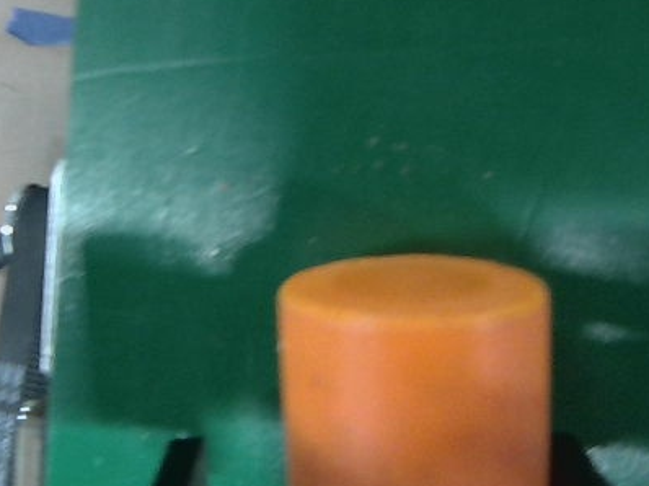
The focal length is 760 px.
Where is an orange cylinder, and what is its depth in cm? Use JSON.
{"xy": [415, 356], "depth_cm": 11.7}
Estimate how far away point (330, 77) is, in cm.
14.5
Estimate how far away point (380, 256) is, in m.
0.149
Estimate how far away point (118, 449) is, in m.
0.162
